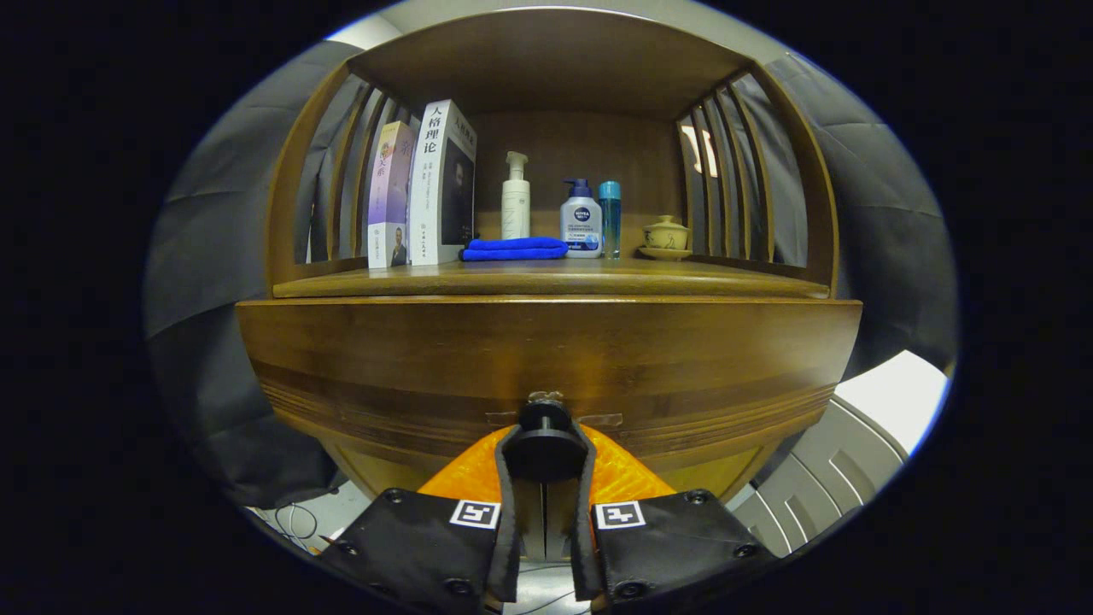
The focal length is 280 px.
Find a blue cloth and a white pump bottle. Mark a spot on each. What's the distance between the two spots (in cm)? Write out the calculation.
Blue cloth: pixel (533, 248), depth ≈ 34.9 cm
White pump bottle: pixel (517, 186), depth ≈ 38.1 cm
Difference in the image plane ≈ 13.1 cm
Depth difference = 38.1 − 34.9 = 3.2 cm
Straight-line distance = √(difference in the image plane² + depth difference²) = √(13.1² + 3.2²) = 13.5 cm
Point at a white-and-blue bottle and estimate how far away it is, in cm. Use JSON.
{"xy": [582, 216], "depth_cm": 37.3}
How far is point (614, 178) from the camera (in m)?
0.457
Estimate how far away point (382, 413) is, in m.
0.154
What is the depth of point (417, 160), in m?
0.264
